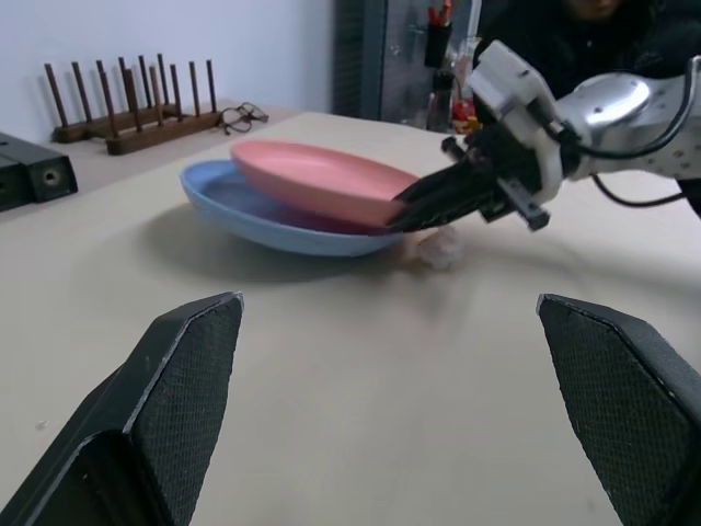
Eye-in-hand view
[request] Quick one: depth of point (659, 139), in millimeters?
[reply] Maybe 279 mm.
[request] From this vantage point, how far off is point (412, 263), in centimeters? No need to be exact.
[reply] The depth is 34 cm.
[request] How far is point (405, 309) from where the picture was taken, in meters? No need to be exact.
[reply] 0.29 m, roughly.
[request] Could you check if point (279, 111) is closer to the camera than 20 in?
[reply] Nope.
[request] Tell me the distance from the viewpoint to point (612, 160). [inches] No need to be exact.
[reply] Point (612, 160) sits about 12 in away.
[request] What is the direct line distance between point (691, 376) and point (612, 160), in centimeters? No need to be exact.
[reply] Close to 29 cm.
